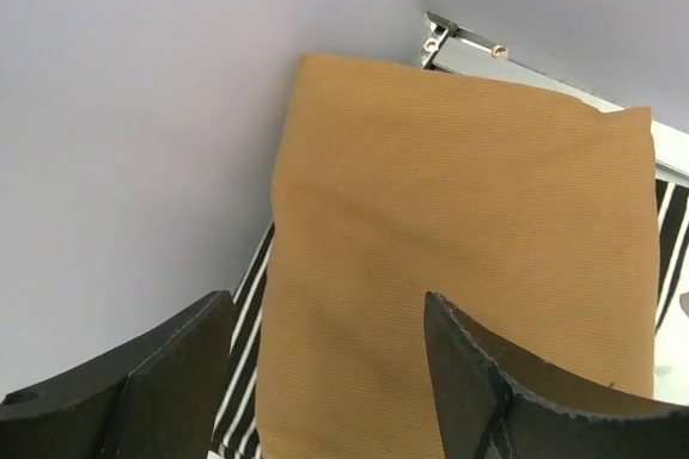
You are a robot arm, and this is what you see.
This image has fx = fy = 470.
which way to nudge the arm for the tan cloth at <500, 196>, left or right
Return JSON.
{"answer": "right"}
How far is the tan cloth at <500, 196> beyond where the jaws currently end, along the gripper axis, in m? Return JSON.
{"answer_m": 0.073}
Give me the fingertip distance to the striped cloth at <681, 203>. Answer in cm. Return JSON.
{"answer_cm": 18.2}
